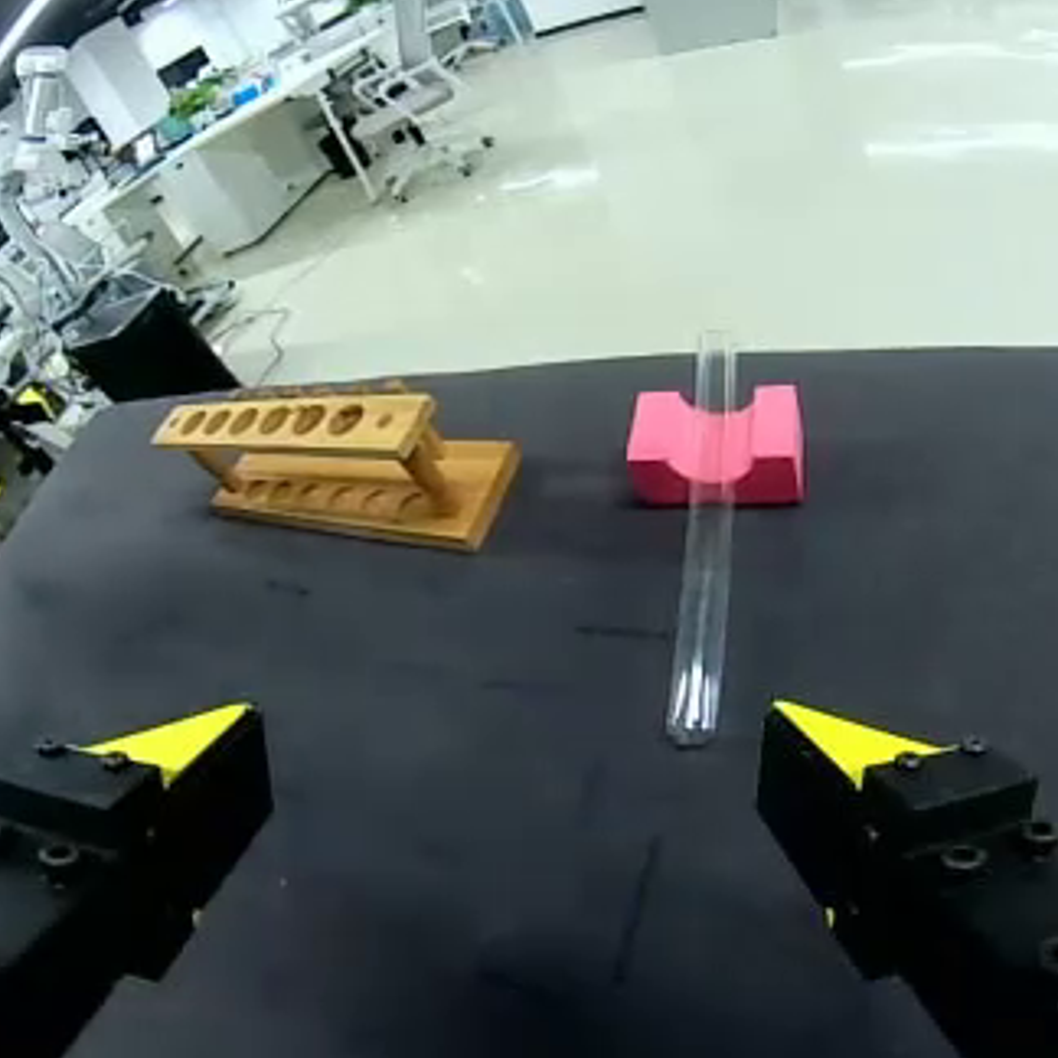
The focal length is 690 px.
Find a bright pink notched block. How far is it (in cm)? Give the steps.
Location: (759, 448)
Edge pixels: (628, 445), (801, 445)
Size in the image = 801 - 628 = 173 px
Real size ≈ 8.1 cm
Depth = focal length · real size / size in the image = 690 · 8.1 / 173 = 32.3 cm
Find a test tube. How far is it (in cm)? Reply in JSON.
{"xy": [710, 530], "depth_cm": 31.1}
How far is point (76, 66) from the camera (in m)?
4.888
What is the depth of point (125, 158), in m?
3.594
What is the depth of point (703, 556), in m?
0.304
